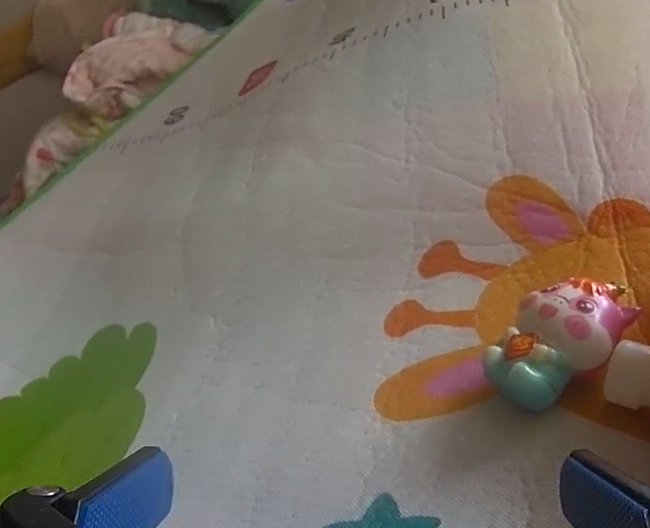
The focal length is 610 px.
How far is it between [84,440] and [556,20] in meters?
0.426

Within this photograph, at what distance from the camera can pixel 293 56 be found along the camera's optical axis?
1.837ft

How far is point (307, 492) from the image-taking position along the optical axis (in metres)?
0.246

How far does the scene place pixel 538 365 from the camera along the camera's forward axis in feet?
0.754

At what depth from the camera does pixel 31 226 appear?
55.0 cm

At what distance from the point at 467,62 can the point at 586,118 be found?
0.099 m

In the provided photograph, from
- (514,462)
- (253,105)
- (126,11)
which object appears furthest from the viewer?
(126,11)

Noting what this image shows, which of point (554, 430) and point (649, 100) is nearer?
point (554, 430)

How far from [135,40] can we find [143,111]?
0.963ft

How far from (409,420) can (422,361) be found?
0.039m

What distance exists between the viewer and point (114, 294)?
44.6 cm

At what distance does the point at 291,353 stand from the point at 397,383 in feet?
0.240

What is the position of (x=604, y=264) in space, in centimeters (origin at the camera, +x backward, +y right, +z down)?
(-30.8, 15.2, -0.2)

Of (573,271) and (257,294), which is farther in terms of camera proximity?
(257,294)

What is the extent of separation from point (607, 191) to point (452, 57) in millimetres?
157

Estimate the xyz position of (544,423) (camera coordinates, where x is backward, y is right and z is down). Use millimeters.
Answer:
(-233, 90, 65)

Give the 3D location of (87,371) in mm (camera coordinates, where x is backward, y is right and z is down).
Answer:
(-387, -163, 71)

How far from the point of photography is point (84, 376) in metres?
0.384

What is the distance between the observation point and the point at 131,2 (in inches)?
37.22

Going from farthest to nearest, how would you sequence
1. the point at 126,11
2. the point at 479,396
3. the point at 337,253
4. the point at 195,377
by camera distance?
the point at 126,11 → the point at 337,253 → the point at 195,377 → the point at 479,396

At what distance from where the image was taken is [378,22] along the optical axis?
491 millimetres

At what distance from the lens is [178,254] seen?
1.442ft
